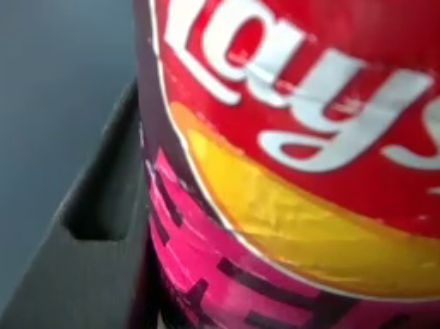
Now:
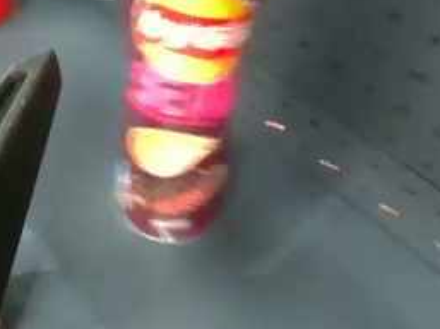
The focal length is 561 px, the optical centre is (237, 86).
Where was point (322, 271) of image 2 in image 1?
out of view
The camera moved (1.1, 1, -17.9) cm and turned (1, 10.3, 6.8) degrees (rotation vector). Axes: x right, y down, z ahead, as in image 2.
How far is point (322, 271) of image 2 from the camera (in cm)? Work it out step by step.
In image 1: out of view, so can't triangulate
Depth ≈ 35.7 cm
